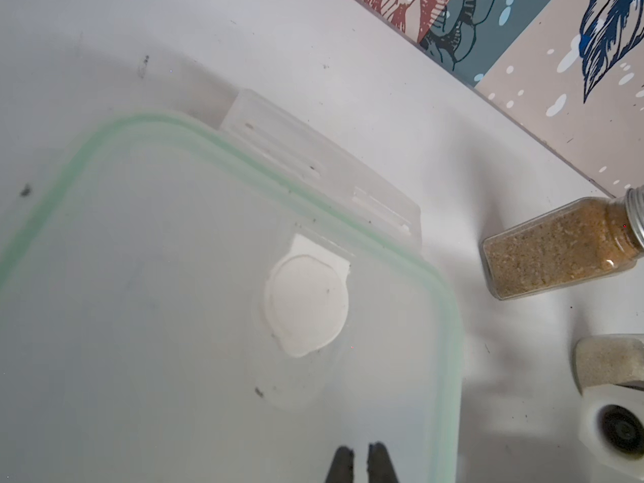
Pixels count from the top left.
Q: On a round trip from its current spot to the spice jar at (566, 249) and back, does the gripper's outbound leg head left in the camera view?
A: No
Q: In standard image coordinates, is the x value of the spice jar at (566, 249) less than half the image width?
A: No
